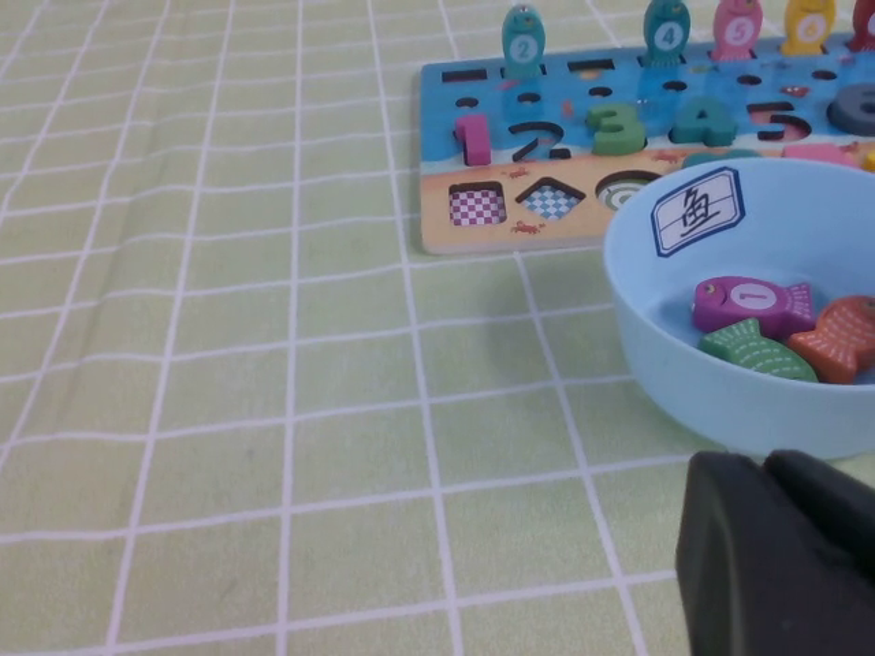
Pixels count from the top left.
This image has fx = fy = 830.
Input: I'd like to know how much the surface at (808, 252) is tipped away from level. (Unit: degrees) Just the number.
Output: 70
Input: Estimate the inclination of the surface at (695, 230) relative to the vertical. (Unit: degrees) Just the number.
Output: 15
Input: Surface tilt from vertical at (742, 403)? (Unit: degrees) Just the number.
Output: 13
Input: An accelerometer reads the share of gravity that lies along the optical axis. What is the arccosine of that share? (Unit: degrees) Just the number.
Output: 49
